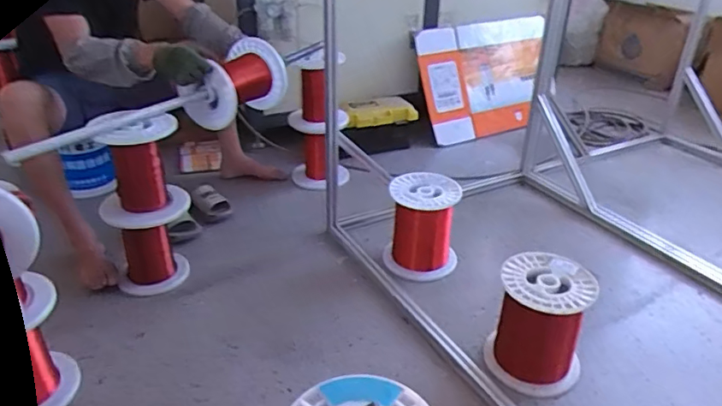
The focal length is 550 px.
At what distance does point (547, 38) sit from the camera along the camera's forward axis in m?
1.798

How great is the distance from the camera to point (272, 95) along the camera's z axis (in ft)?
5.407

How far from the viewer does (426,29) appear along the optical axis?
227.4 centimetres

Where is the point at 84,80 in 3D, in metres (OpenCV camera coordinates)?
(-0.812, -0.358, 1.609)

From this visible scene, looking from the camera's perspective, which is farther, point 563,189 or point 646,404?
point 563,189

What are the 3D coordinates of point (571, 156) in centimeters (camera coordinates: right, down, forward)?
(78.4, -17.4, 204.7)

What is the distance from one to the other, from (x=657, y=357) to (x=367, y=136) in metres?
1.277

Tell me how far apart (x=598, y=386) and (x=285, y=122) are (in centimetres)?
139.6

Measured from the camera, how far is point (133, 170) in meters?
1.324

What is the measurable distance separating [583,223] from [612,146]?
0.671 meters

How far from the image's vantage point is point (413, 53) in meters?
2.329

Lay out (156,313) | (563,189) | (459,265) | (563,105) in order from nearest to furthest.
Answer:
(156,313) < (459,265) < (563,189) < (563,105)

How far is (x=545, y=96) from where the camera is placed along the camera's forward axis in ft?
6.094

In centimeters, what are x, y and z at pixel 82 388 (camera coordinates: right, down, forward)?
(-59.1, 39.3, 116.3)

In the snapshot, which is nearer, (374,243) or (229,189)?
(374,243)

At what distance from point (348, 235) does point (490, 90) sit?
1159 mm

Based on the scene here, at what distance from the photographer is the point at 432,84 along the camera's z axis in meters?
2.295

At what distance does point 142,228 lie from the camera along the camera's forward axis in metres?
1.339

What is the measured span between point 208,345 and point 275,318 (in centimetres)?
17.3

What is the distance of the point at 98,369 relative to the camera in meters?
1.215

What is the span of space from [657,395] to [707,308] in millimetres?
352

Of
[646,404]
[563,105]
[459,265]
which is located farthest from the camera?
[563,105]

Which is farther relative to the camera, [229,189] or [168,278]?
[229,189]
